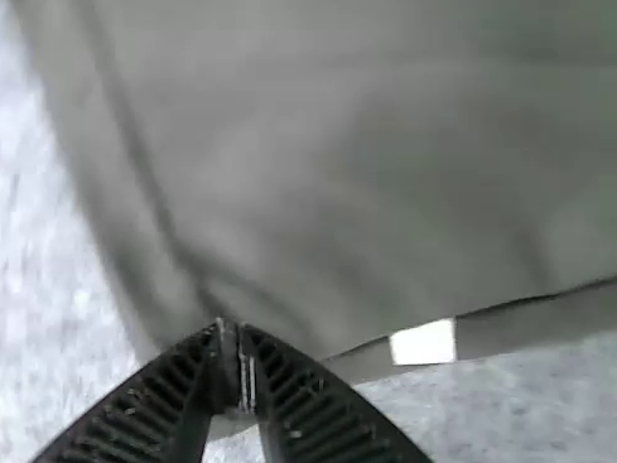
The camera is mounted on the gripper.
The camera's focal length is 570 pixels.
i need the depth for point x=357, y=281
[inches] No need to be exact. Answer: 6 in or so.
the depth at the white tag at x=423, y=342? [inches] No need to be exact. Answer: The depth is 6 in.
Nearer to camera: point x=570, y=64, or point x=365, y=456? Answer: That would be point x=365, y=456.
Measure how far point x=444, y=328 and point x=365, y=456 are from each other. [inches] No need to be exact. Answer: Looks like 3 in.
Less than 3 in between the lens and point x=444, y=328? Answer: no
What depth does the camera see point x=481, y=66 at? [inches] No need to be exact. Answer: 6 in.
